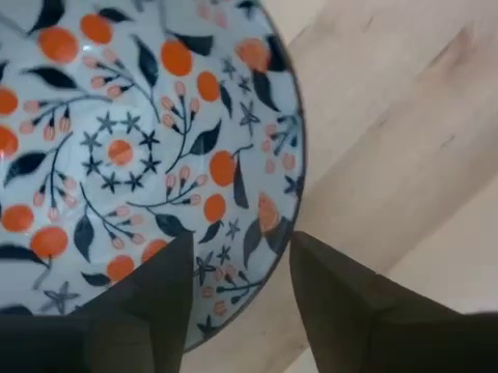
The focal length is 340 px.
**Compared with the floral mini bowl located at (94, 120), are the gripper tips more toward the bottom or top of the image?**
bottom

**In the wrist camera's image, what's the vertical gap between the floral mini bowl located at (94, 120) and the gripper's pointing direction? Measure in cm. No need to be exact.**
4 up

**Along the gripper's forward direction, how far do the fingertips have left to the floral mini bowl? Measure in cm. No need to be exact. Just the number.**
3

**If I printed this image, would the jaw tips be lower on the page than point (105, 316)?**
no

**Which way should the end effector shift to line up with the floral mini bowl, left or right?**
left

